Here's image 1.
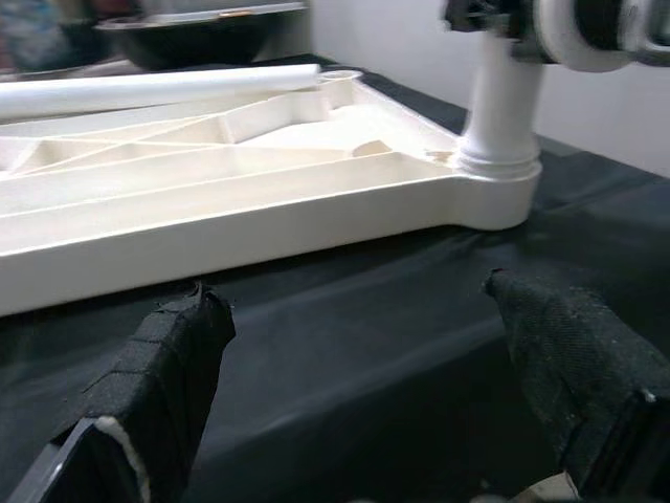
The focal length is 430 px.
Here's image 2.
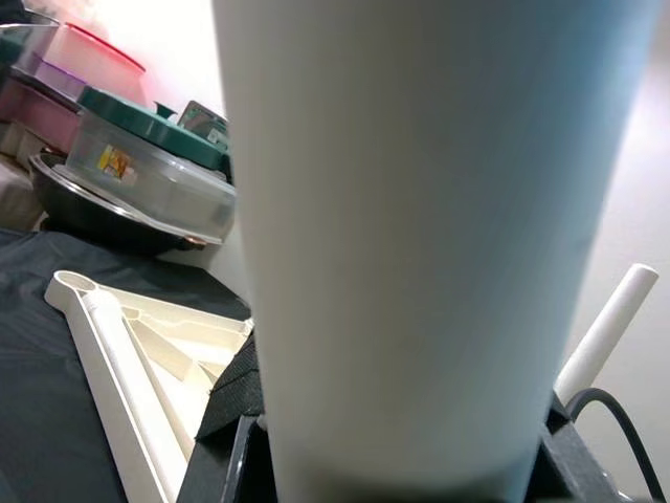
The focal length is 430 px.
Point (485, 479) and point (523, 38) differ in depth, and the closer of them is point (523, 38).
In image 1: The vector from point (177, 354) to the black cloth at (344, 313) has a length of 15 cm.
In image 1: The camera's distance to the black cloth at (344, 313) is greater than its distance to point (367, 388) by 4 cm.
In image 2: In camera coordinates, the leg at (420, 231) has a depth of 5 cm.
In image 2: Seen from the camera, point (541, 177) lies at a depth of 5 cm.
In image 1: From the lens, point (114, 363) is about 7 cm away.
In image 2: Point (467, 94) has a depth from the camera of 4 cm.
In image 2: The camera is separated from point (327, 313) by 6 cm.
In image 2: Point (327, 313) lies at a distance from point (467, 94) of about 3 cm.
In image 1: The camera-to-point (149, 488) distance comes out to 7 cm.
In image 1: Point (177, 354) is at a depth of 7 cm.
